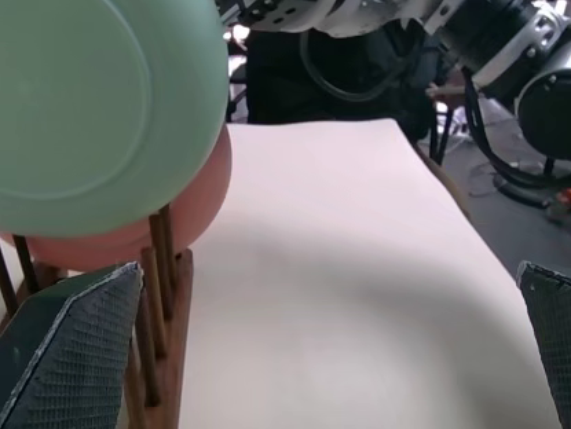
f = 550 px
Q1. What distance is there between pixel [150, 402] and pixel [427, 208]? (in inches)
A1. 13.9

Q2. Does pixel [427, 208] appear closer to the camera than pixel [297, 304] in this picture? (Y/N)
A2. N.

Q3. Depth reading at pixel [84, 205]? (in inches)
A3. 10.3

